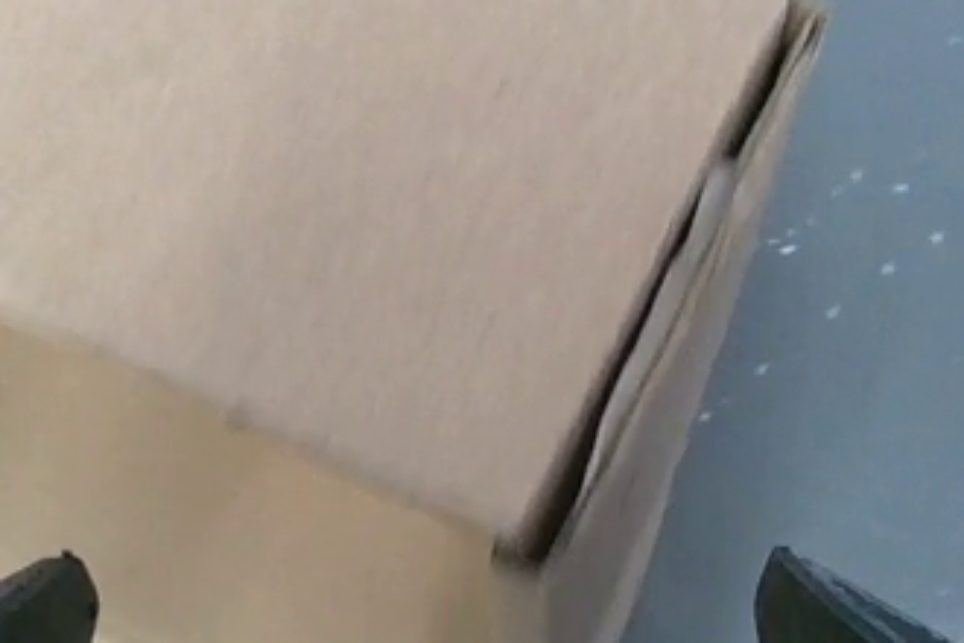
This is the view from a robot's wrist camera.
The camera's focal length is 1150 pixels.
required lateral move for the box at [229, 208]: Left
